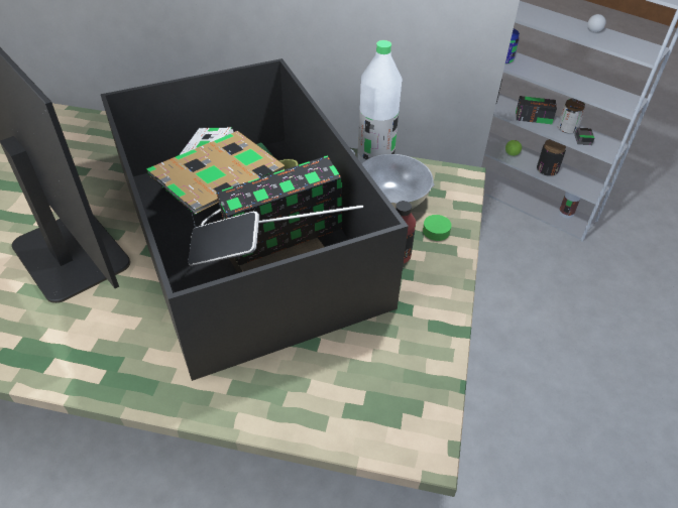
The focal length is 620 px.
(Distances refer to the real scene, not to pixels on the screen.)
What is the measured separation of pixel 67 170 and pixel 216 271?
17.01 inches

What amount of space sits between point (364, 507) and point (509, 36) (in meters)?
1.322

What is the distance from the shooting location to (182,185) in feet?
3.830

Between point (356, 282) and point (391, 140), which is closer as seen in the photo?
point (356, 282)

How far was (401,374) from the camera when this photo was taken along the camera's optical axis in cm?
108.3

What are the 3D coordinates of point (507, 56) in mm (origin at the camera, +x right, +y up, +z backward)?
(627, 732, -2281)

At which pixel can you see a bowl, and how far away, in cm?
(401,177), 143.1 cm

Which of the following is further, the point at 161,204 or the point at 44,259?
the point at 161,204

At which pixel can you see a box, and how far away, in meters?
[288,200], 1.122 meters

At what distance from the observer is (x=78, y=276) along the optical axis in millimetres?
1217

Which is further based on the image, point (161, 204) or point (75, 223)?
point (161, 204)

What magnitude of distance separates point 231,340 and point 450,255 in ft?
1.649

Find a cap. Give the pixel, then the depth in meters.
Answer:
[437,227], 1.313 meters

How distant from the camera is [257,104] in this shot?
1.449 m

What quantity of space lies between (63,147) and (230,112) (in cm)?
65.9

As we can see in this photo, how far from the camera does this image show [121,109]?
4.329 feet

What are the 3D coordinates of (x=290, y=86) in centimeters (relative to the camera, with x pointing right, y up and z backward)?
(-10.9, 37.5, -138.1)

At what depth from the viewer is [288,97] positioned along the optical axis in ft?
4.656

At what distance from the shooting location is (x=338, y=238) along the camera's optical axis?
1.312 meters

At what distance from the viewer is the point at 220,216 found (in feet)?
4.443

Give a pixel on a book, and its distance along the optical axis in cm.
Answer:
(213, 169), 121.2 cm
